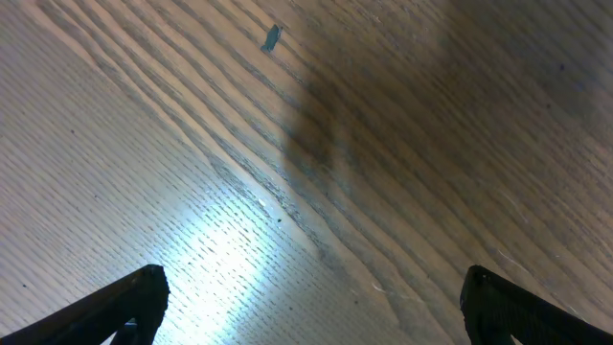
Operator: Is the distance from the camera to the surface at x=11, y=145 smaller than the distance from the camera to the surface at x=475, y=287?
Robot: No
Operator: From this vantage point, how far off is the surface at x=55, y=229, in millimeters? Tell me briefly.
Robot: Depth: 185 millimetres.
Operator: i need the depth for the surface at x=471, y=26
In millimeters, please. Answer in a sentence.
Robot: It's 159 millimetres away.
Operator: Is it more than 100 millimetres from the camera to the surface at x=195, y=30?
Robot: Yes
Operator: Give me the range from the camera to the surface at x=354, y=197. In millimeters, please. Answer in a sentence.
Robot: The camera is 174 millimetres from the surface at x=354, y=197.
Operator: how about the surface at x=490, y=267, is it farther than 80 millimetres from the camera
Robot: Yes
